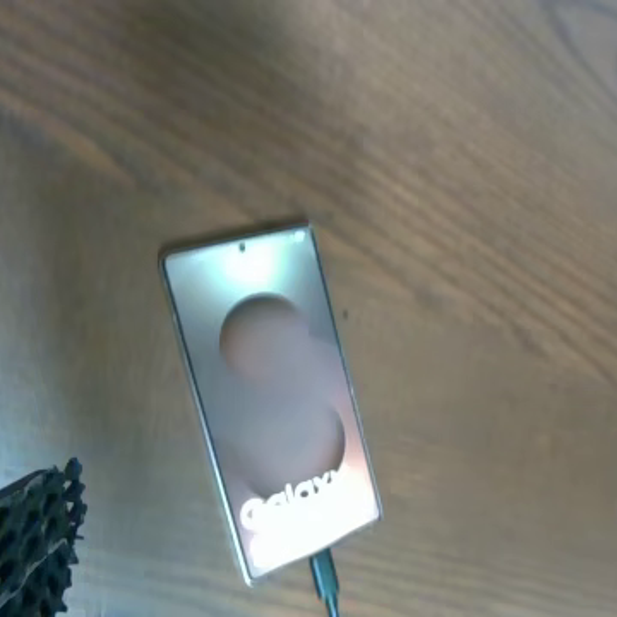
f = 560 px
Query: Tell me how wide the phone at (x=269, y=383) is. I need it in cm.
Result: 8 centimetres
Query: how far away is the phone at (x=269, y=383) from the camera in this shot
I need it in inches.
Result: 11 inches
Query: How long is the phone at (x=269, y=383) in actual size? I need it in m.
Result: 0.16 metres
